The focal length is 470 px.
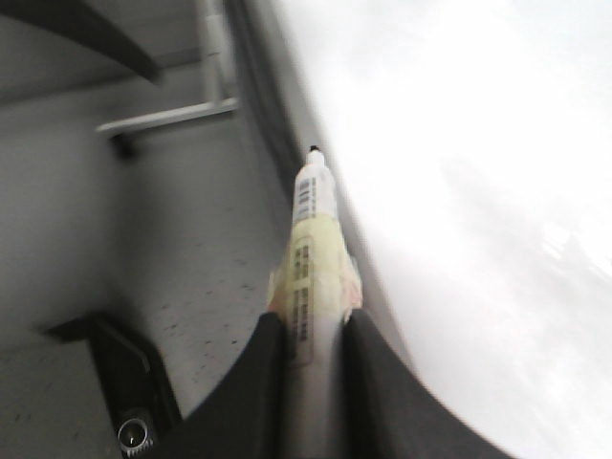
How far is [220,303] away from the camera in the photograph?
3.630 feet

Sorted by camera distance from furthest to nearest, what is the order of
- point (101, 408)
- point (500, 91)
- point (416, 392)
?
point (101, 408) > point (500, 91) > point (416, 392)

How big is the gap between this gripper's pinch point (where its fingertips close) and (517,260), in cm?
15.7

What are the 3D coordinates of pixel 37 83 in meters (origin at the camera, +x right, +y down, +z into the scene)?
(-0.713, -0.356, 1.238)

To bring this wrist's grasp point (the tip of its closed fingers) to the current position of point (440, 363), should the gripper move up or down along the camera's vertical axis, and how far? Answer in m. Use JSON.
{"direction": "down", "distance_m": 0.048}

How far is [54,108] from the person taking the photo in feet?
4.079

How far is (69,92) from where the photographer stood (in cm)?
126.6

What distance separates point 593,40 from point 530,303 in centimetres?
12.6

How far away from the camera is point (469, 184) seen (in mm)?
251

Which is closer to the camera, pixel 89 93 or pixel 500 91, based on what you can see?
pixel 500 91

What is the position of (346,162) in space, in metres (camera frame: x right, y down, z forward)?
(0.024, -0.037, 0.301)

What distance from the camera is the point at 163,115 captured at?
4.052ft

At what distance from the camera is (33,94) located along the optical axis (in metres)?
1.246

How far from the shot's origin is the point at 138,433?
821 millimetres

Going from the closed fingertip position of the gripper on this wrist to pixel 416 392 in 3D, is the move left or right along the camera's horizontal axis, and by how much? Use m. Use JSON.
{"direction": "right", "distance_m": 0.018}

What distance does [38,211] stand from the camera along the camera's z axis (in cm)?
114.0

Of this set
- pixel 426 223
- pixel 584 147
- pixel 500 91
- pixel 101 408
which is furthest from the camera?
pixel 101 408

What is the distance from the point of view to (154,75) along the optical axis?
0.179 metres

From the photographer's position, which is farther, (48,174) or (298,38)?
(48,174)

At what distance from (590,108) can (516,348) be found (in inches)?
4.69

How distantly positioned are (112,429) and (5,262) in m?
0.525

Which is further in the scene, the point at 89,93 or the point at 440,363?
the point at 89,93

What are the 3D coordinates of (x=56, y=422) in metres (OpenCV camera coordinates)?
(-0.359, 0.287, 0.670)

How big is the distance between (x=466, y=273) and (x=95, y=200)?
43.49 inches

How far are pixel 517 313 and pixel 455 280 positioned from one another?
34 mm

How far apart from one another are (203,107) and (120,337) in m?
0.609

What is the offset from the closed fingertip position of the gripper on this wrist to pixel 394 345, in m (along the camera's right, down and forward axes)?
(0.049, 0.043, 0.161)
